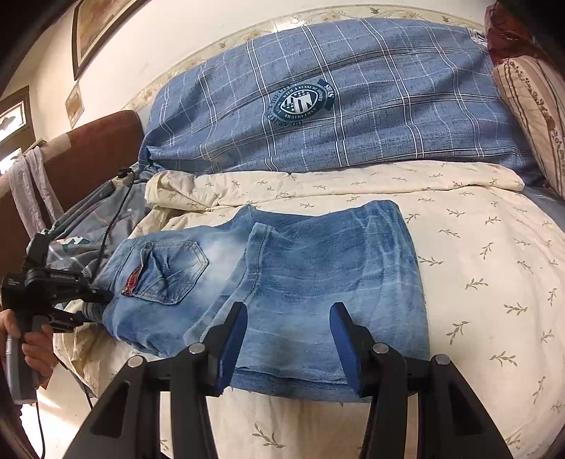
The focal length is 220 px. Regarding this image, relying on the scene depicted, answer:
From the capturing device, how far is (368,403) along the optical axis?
108mm

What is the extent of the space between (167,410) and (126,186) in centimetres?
61.4

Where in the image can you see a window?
(12, 117)

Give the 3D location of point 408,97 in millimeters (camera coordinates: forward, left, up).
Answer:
(313, -250, 312)

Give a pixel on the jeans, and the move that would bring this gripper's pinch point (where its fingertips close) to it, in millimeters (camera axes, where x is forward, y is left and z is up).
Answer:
(299, 279), offset (67, -11, 9)

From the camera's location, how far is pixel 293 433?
0.343 feet

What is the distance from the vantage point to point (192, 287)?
223 millimetres

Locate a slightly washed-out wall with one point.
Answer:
(148, 42)

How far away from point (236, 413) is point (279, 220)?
0.705 ft

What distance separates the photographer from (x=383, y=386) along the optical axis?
0.055 meters

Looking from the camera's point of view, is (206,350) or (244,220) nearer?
(206,350)

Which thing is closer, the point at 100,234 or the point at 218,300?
the point at 218,300

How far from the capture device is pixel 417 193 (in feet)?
0.892

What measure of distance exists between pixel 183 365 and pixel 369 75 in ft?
1.806

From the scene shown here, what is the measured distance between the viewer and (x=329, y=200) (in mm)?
334

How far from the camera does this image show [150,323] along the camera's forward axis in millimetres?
179

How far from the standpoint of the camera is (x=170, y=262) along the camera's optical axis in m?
0.252

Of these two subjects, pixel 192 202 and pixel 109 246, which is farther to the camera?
pixel 192 202

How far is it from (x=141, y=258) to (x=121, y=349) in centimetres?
12.8

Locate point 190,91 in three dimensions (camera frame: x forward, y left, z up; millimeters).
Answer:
(444, 268, 439)
